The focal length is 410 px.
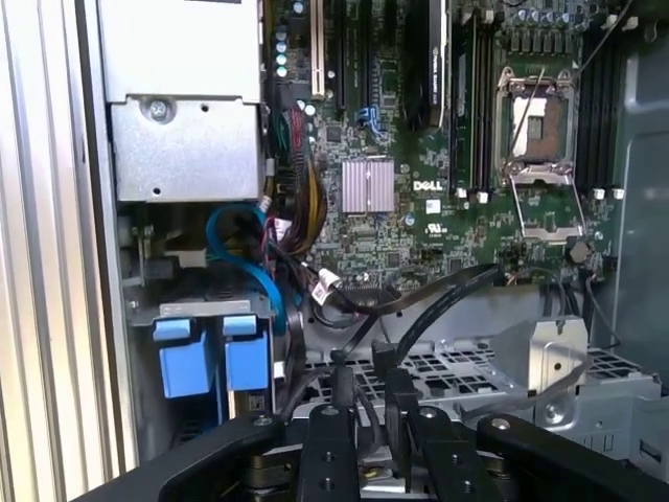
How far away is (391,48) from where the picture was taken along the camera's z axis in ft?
1.092

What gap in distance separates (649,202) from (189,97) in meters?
0.385

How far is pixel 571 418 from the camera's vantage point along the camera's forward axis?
0.319 metres

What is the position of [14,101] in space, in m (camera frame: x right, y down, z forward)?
(-0.246, -0.117, 0.312)

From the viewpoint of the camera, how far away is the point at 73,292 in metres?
0.337

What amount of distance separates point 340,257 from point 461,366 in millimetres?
140

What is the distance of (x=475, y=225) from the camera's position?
0.370 meters

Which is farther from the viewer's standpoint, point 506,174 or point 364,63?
point 506,174

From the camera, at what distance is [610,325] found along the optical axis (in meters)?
0.398

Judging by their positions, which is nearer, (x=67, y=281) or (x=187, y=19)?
(x=187, y=19)

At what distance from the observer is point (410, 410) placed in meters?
0.119

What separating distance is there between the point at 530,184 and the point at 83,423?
446 mm

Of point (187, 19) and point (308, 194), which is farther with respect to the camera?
point (308, 194)

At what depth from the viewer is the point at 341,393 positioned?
13.6 centimetres

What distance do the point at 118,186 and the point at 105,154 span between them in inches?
0.58

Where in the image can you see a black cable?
[446, 296]

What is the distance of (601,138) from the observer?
37.3 cm

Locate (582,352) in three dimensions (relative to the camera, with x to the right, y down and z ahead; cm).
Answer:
(18.7, 7.4, 30.9)
